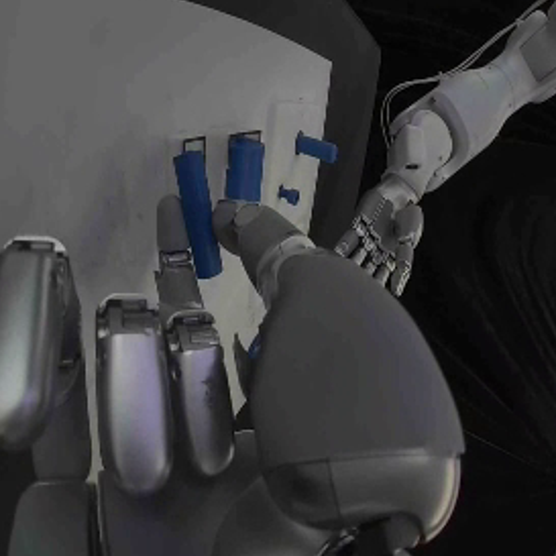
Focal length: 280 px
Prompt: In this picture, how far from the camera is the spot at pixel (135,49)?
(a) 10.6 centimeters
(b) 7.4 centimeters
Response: a

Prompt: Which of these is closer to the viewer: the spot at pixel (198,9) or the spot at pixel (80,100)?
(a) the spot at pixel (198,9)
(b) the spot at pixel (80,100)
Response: b

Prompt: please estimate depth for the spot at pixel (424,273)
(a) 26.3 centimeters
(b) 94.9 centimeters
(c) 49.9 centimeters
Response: b

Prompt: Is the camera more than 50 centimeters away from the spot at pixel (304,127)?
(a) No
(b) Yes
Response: a

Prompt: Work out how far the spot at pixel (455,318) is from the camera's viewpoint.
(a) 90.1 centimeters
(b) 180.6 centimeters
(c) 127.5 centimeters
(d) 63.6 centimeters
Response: a

